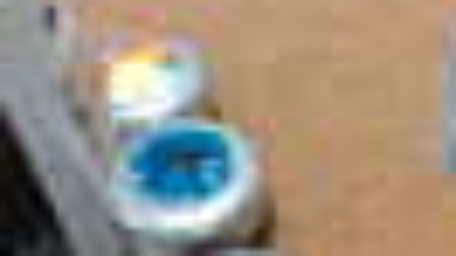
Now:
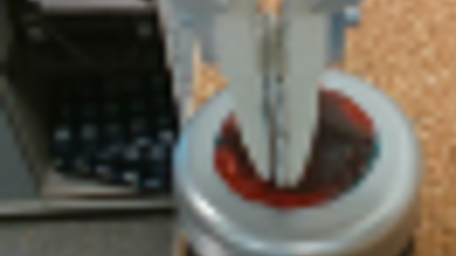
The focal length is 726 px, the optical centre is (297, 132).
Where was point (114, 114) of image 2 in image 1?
out of view
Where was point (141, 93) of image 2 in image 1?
[11, 210]
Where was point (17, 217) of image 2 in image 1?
out of view
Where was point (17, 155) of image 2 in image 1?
out of view
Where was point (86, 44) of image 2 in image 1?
out of view
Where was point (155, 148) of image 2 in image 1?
out of view
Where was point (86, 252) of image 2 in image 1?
out of view
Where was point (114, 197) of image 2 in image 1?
out of view
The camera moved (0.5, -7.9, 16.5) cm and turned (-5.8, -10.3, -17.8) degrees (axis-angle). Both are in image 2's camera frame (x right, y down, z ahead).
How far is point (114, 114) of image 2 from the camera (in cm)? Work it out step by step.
Same point in image 1: out of view, so can't triangulate
Depth ≈ 185.9 cm
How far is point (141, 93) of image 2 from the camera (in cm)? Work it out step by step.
Same point in image 1: (11, 210)
Lens distortion: small
Corrected for the turn = (11, 210) rotated by (5.8, 10.3, 17.8) degrees = (153, 68)
Parallax in y = 68 − 93 = -25 px
Pixels from centre = 68 − 132 = -64 px
Depth = (focal length × move down − pixels from centre × move ahead) ÷ parallax = (726 × (-7.9) − (-64) × 16.5) ÷ (-25) = (-5735.4 − (-1056)) ÷ (-25) = -4679.4 ÷ (-25) = 187.2 cm
